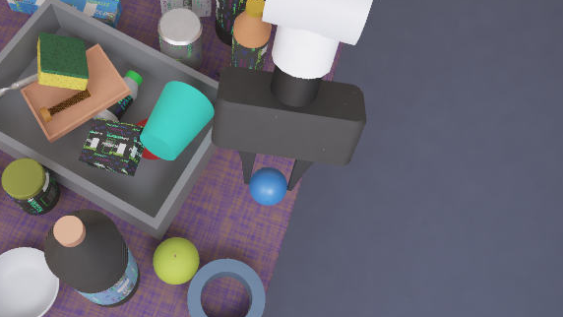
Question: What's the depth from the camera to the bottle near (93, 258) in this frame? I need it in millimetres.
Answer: 614 millimeters

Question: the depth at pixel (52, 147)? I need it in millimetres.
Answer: 919 millimeters

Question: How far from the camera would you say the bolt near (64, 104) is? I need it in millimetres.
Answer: 891 millimeters

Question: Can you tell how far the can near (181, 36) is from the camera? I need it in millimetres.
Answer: 904 millimeters

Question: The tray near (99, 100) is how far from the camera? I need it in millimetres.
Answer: 911 millimeters

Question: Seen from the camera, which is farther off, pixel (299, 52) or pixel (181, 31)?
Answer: Pixel (181, 31)

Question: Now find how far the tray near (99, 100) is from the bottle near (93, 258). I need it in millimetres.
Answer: 373 millimeters

